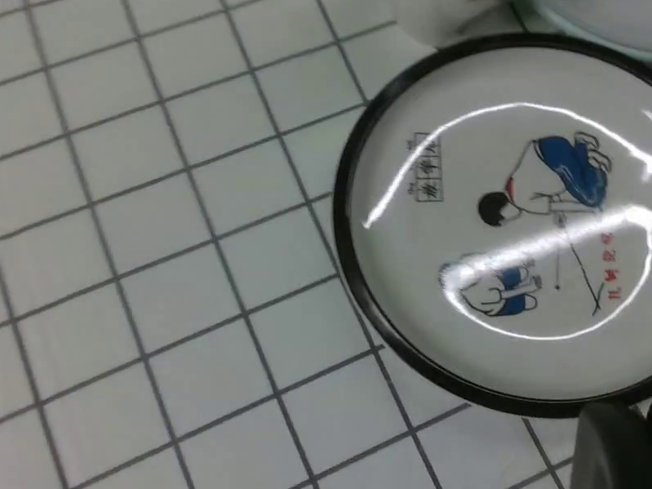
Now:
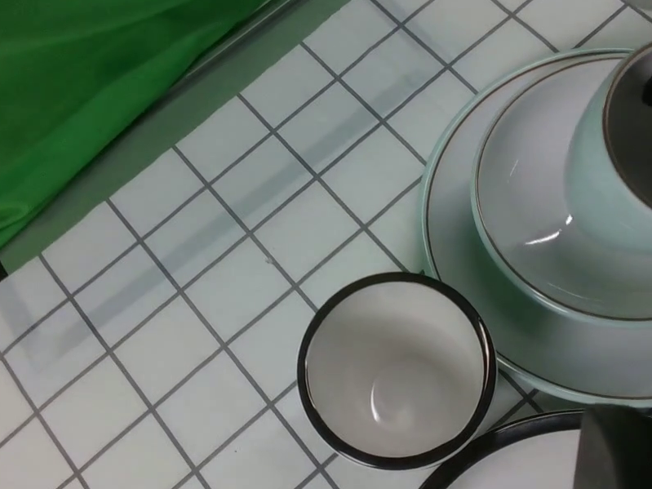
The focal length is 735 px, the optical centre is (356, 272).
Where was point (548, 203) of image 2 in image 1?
out of view
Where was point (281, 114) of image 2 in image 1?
out of view
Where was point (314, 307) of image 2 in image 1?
out of view
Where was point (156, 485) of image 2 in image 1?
[169, 19]
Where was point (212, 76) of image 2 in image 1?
out of view
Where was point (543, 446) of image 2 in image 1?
[525, 60]
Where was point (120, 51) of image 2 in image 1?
out of view
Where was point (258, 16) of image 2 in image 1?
out of view
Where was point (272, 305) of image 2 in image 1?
out of view
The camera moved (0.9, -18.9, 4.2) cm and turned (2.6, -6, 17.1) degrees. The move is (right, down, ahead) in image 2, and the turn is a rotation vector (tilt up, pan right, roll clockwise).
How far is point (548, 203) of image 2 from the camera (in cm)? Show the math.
Match in image 1: out of view, so can't triangulate
Depth by eye ≈ 35.9 cm
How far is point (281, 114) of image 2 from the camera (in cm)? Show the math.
Match in image 1: out of view, so can't triangulate
Depth by eye ≈ 41.2 cm
